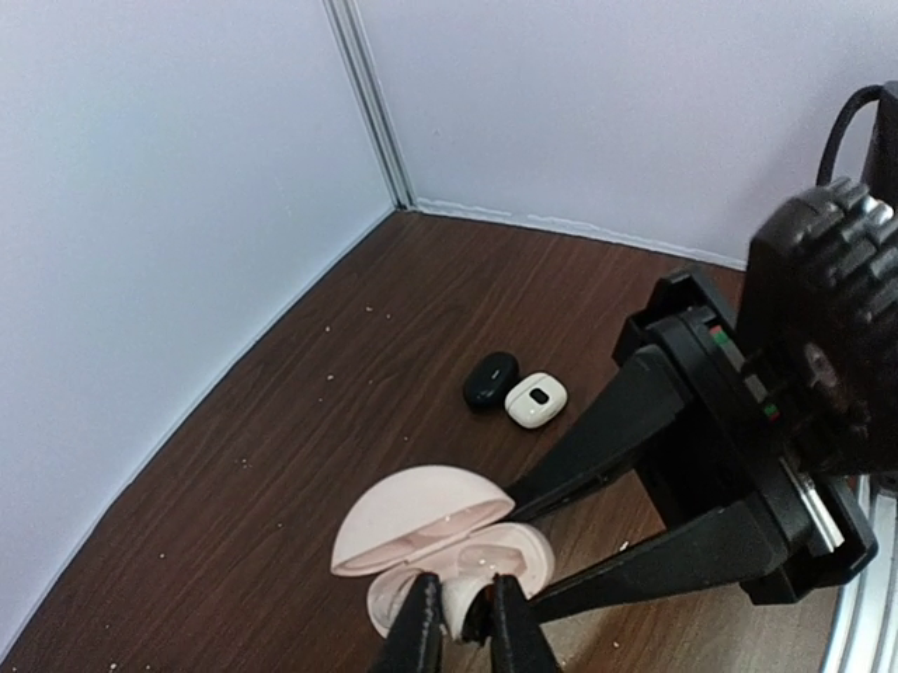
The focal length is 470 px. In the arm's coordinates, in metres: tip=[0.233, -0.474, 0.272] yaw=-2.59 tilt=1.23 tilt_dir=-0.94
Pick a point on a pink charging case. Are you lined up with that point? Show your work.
Pink charging case: at (423, 519)
Spot straight below the gripper: (470, 600)
Gap right in the picture ≈ -0.007 m
Gap up in the picture ≈ 0.015 m
Picture right, in the arm's axes = (cos(yaw), sin(yaw)) = (cos(-2.59), sin(-2.59)) = (-0.852, -0.524)
Picture up, in the arm's axes = (-sin(yaw), cos(yaw)) = (0.524, -0.852)
Move = gap right × picture right + gap up × picture up = -0.007 × (-0.852, -0.524) + 0.015 × (0.524, -0.852) = (0.014, -0.009) m
Target = tip + move = (0.233, -0.474) + (0.014, -0.009) = (0.247, -0.483) m
Length of the move = √(0.014² + (-0.009)²) = 0.017 m
Lined up (within 0.02 m)? 0.017 < 0.02, so yes
